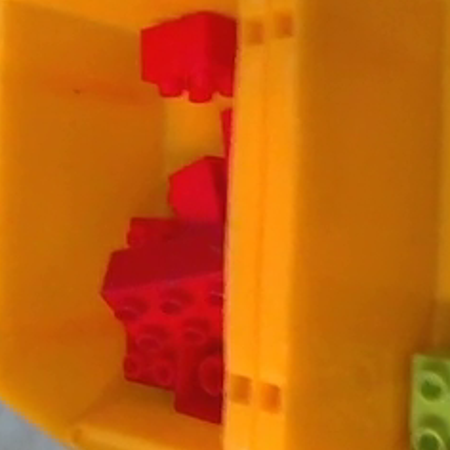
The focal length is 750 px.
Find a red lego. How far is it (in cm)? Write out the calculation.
Position in the image: (199, 185)
Endpoints: (197, 161), (197, 222)
Span in the image = 222 - 161 = 61 px
True span ~ 2.1 cm
Distance = focal length * true span / span in the image = 750 * 2.1 / 61 = 25.8 cm
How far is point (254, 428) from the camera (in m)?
0.182
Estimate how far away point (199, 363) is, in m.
0.269
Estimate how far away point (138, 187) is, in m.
0.297
